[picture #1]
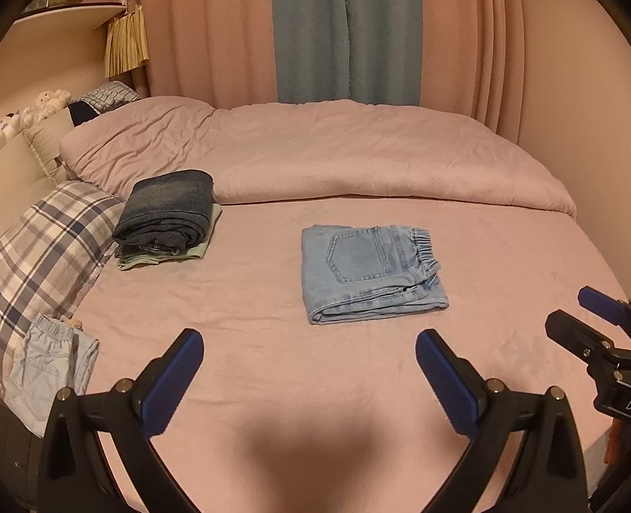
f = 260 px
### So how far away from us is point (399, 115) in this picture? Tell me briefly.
It's 91.4 cm away.

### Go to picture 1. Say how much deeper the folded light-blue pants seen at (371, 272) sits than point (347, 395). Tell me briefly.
Around 11.8 cm, I think.

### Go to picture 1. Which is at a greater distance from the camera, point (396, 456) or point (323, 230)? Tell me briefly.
Point (323, 230) is more distant.

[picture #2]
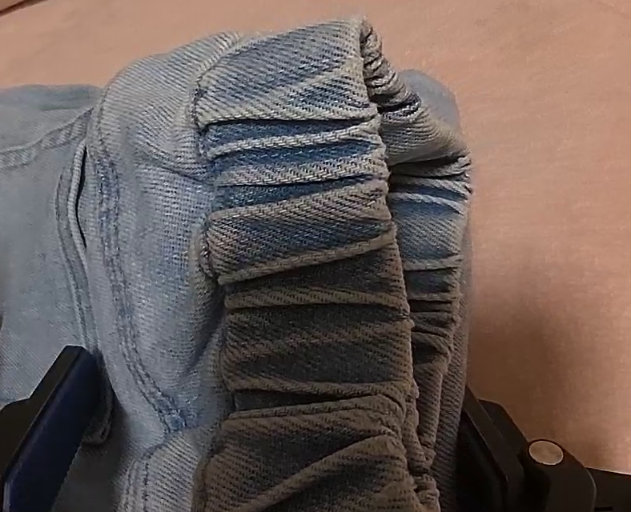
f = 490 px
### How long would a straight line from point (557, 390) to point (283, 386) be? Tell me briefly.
approx 10.3 cm

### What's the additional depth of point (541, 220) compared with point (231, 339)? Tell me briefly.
Point (541, 220) is 8.0 cm farther back.

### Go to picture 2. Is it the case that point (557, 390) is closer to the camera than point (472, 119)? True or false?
True.

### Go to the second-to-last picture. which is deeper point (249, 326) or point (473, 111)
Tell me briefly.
It's point (473, 111).

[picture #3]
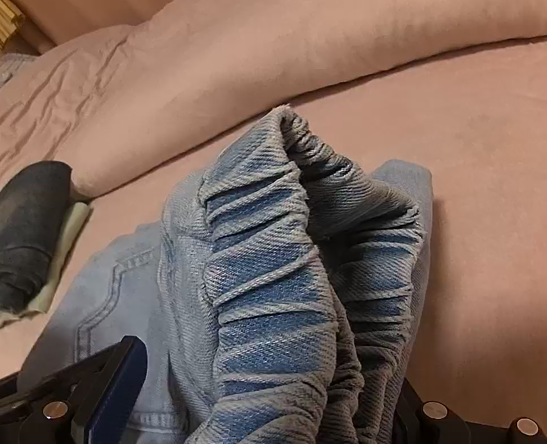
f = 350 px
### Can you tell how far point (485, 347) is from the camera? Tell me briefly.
Depth: 12.8 cm.

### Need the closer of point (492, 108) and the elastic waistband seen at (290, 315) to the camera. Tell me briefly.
Going with the elastic waistband seen at (290, 315).

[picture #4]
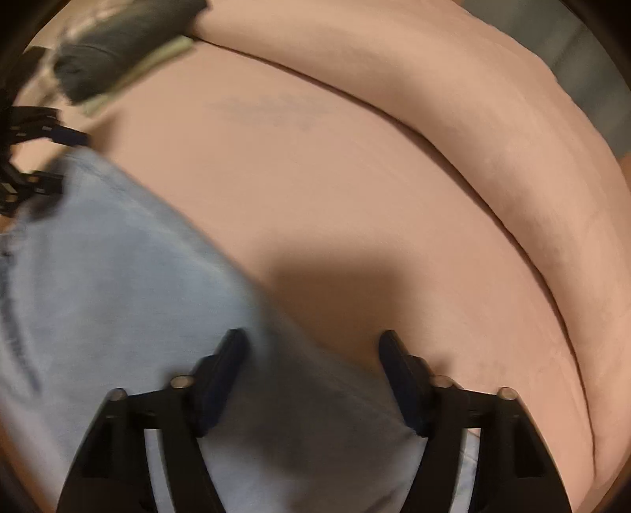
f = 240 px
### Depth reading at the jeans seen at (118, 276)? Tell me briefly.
Looks like 9.2 cm.

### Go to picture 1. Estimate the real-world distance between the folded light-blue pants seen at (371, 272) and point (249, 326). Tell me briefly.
My estimate is 20.5 cm.

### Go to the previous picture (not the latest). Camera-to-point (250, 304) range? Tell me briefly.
Around 7.7 cm.

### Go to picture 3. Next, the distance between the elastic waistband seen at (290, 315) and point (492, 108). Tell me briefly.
Roughly 23.1 cm.

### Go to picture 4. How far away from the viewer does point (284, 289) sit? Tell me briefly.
Point (284, 289) sits about 10.6 cm away.

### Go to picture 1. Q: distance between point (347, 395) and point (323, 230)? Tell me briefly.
About 29.3 cm.

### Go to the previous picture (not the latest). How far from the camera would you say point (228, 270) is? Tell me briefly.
Roughly 7.9 cm.

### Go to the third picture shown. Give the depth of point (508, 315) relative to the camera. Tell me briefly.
I'd estimate 13.1 cm.

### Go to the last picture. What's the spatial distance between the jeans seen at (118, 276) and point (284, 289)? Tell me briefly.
Straight line: 8.5 cm.

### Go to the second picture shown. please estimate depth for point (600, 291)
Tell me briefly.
Estimated at 14.9 cm.

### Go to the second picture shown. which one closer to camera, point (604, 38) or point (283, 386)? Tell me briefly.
Point (283, 386), by the look of it.

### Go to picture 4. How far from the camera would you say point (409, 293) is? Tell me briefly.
Depth: 11.1 cm.

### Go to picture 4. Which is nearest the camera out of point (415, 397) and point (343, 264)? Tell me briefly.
Looks like point (415, 397).

